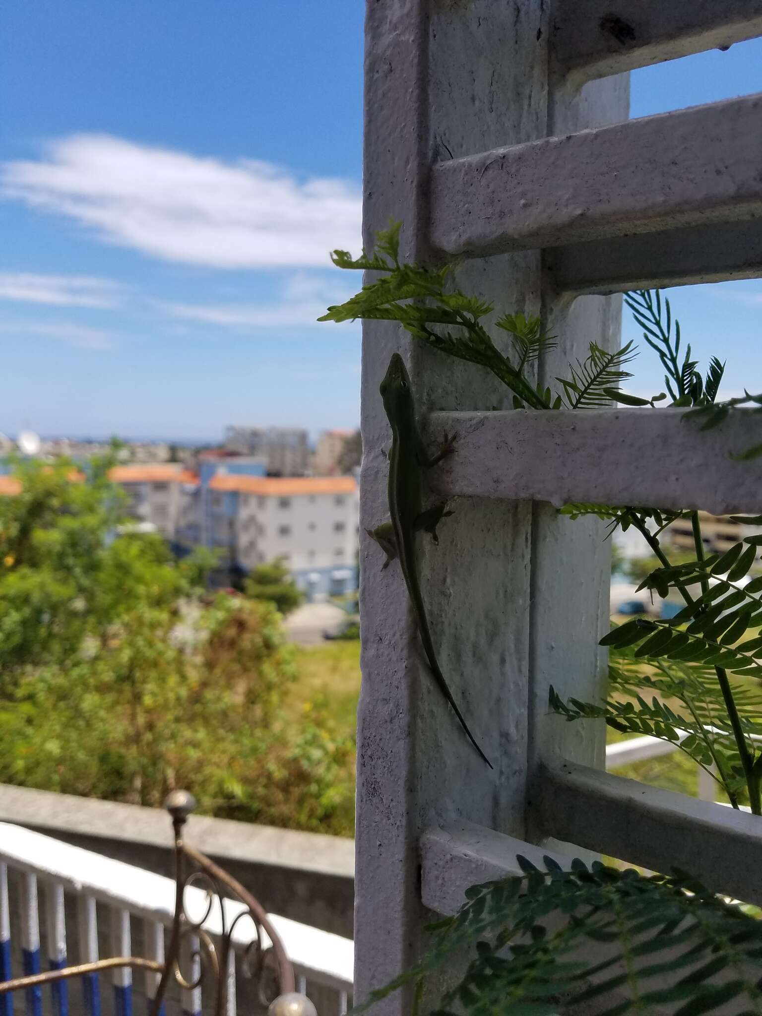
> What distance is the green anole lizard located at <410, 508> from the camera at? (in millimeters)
430 mm
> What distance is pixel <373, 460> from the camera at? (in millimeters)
455 mm
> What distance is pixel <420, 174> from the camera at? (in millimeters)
432 mm
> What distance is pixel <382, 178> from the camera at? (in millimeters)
445 mm
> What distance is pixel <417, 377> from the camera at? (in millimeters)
438 mm
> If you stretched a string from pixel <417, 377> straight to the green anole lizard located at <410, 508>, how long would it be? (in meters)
0.055 m
